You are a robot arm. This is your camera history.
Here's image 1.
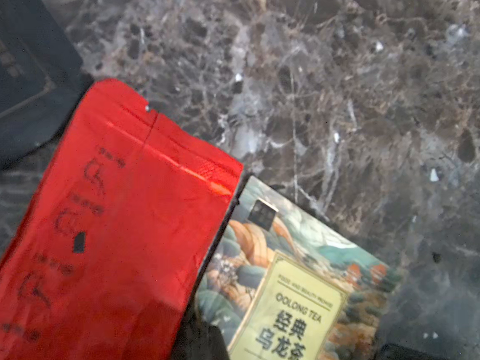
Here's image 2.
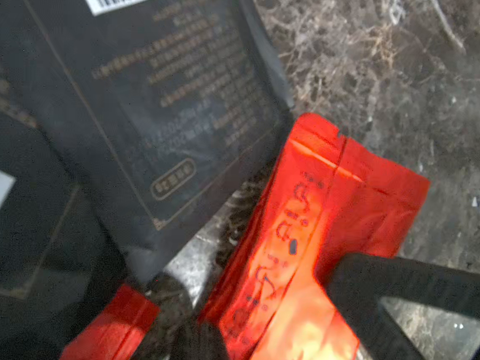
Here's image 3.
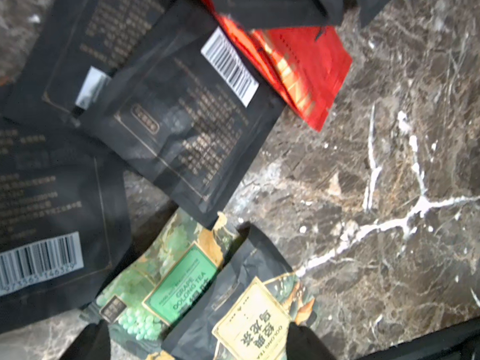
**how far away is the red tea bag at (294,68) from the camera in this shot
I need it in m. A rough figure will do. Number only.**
0.15

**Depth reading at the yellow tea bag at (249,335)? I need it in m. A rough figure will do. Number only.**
0.17

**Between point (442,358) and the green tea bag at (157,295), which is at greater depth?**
point (442,358)

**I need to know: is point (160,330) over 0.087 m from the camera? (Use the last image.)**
yes

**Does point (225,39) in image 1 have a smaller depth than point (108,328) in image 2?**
no

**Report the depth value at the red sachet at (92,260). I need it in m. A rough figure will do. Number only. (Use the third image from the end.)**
0.07

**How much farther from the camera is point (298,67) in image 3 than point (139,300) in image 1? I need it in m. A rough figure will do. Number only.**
0.08

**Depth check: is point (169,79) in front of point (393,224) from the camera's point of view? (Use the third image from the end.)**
yes

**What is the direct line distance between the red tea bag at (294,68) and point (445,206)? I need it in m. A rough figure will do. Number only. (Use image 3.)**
0.21

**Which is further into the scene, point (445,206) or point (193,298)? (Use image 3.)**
point (445,206)

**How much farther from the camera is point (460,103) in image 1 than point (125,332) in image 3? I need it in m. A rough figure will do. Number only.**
0.03

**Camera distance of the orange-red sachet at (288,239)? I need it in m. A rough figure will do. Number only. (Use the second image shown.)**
0.10

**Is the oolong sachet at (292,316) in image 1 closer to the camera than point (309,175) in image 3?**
yes

